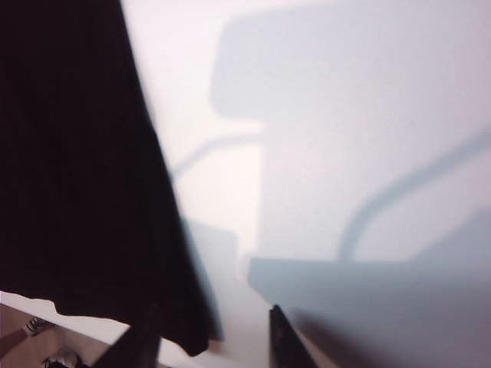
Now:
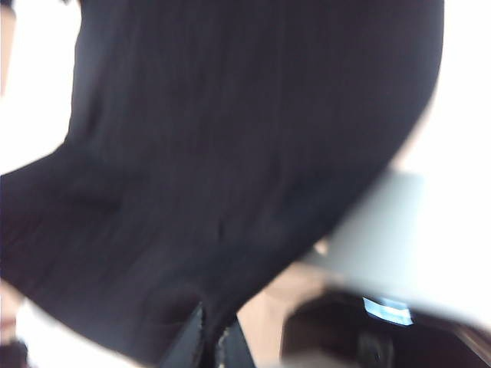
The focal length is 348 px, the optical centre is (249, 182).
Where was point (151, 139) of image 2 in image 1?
out of view
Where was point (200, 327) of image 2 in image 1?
on the gripper
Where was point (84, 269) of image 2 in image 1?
out of view
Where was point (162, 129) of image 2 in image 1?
out of view
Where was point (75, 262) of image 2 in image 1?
out of view
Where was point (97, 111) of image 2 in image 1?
out of view
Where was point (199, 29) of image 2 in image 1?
out of view
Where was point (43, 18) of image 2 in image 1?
out of view
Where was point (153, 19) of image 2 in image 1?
out of view
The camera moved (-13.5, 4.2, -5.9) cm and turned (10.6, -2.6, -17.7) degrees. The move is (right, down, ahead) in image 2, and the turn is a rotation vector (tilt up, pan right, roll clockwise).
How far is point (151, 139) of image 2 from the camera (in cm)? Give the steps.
Match in image 1: out of view, so can't triangulate
Estimated depth: about 36.0 cm
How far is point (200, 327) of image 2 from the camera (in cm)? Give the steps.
Match in image 1: it moves with the camera, so can't triangulate
Estimated depth: about 8.5 cm
